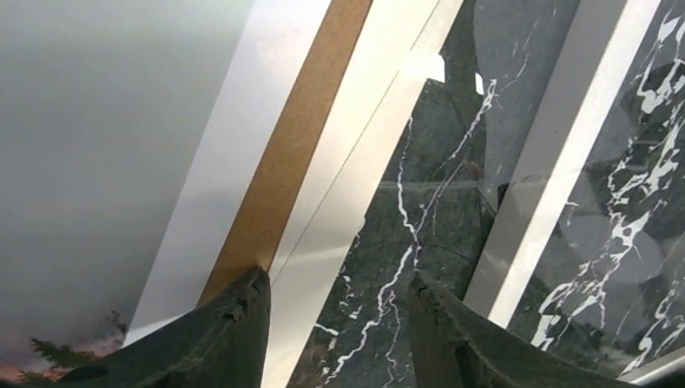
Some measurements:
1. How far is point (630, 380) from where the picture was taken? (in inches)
around 16.2 inches
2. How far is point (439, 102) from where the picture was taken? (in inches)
around 5.8 inches
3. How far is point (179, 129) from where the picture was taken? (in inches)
around 4.4 inches
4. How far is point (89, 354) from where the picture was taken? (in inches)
around 5.3 inches
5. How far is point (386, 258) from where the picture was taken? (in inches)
around 6.9 inches
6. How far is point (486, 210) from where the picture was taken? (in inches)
around 7.4 inches
